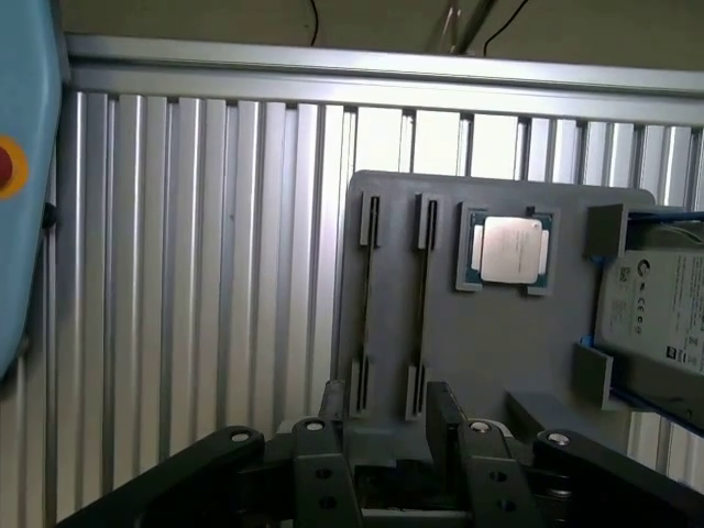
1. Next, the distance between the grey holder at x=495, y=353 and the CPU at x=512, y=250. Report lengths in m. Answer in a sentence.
Measured point to point, the grey holder at x=495, y=353 and the CPU at x=512, y=250 are 0.072 meters apart.
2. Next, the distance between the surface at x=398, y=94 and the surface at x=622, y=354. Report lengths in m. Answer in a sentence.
Measured point to point, the surface at x=398, y=94 and the surface at x=622, y=354 are 0.219 meters apart.
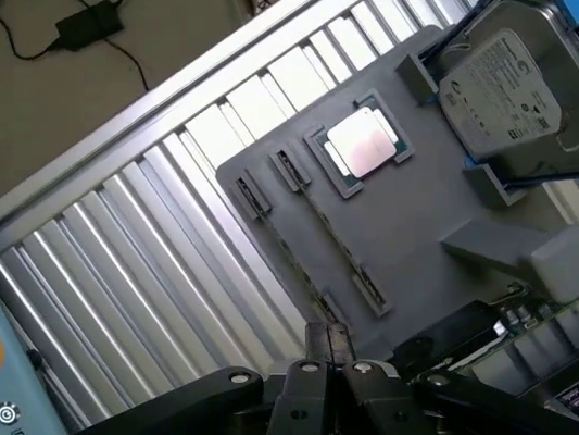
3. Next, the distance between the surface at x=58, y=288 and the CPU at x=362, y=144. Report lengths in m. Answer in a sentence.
Measured point to point, the surface at x=58, y=288 and the CPU at x=362, y=144 are 0.267 meters apart.
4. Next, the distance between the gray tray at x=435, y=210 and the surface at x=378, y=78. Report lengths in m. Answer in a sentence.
Measured point to point, the gray tray at x=435, y=210 and the surface at x=378, y=78 are 0.110 meters apart.
